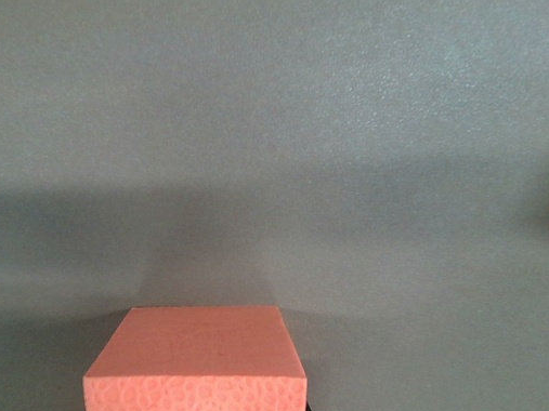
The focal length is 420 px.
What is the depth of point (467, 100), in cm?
15.0
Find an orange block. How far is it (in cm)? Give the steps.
Position in the image: (197, 389)
Endpoints: (86, 403), (304, 403)
Span in pixels = 304 − 86 = 218 px
True span ≈ 6.1 cm
Distance from the camera = focal length × true span ÷ span in pixels = 420 × 6.1 ÷ 218 = 11.8 cm
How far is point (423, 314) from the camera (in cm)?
16.8
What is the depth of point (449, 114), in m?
0.151
